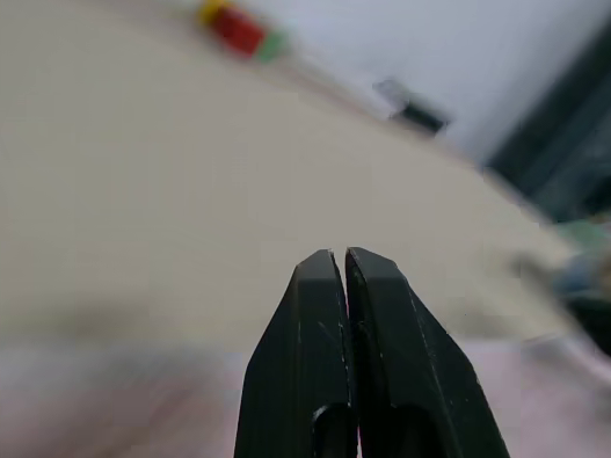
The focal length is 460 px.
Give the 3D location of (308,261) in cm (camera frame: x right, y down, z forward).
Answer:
(0.1, 0.6, 9.1)

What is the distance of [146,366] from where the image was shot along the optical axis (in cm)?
11.1

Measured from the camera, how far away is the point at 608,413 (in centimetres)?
23.4

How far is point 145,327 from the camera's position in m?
0.122

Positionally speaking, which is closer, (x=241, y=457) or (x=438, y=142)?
(x=241, y=457)

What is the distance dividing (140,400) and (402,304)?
66 millimetres

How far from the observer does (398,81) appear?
2.762 ft

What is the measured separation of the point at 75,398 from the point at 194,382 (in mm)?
29

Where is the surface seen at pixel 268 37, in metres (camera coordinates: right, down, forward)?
(-0.041, -0.209, 0.494)

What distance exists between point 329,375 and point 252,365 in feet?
0.041

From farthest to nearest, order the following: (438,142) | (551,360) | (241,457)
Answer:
(438,142), (551,360), (241,457)

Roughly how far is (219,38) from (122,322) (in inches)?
16.75

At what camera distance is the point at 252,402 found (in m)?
0.061

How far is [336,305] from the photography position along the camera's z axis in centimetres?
7.4

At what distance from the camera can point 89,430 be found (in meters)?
0.092

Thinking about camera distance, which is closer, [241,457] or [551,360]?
[241,457]

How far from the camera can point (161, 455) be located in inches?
3.77

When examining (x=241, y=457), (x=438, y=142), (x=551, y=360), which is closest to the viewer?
(x=241, y=457)

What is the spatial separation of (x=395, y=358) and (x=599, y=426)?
0.212 metres

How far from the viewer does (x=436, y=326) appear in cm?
7.5

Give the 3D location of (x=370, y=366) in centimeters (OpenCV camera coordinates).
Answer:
(0.9, 2.0, 6.8)

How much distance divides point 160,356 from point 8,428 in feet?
0.122
